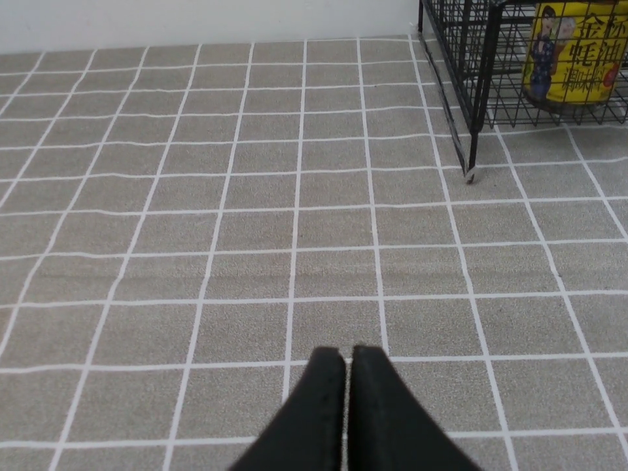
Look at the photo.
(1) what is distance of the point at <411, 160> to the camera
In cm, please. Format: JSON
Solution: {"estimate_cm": 41.3}
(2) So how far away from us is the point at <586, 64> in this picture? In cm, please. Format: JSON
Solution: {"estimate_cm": 38.0}
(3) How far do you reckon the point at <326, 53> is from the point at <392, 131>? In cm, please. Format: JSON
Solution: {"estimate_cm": 15.1}
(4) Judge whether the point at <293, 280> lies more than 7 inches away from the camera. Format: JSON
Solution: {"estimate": true}
